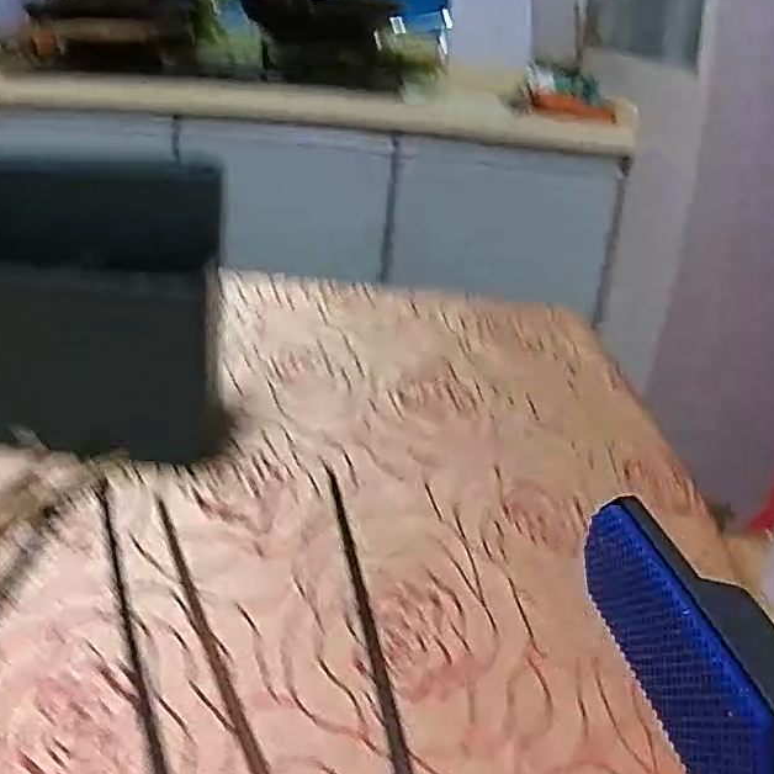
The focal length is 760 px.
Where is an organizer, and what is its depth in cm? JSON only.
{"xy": [48, 314], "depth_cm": 38.7}
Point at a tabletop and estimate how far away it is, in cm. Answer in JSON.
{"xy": [535, 382], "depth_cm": 53.7}
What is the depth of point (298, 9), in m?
1.266
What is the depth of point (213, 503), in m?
0.395
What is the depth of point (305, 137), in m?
1.209
